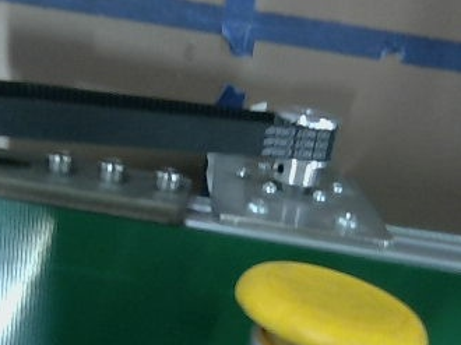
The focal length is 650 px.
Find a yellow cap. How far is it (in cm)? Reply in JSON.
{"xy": [334, 316], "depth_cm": 13.6}
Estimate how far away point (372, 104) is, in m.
0.224
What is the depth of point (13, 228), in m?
0.165
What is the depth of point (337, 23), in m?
0.215
